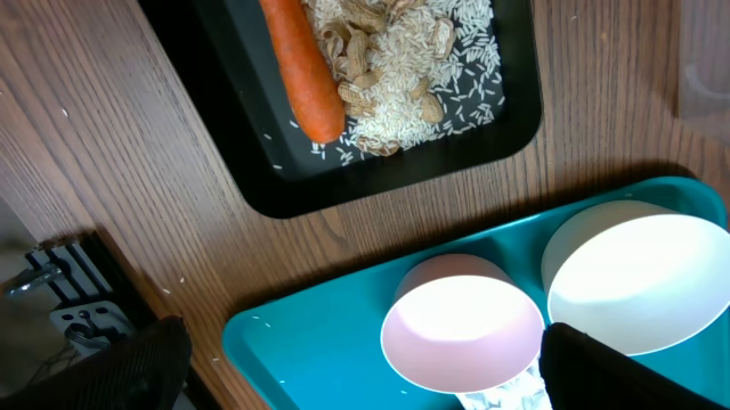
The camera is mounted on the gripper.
Q1. If the black tray seen at (211, 32) swapped spots with whatever lies at the centre of the frame, would the black tray seen at (211, 32) head left or right?
(A) right
(B) left
A1. A

Q2. To look directly at the black tray seen at (211, 32), should a person facing the camera head-on turn left or right?
(A) right
(B) left
A2. A

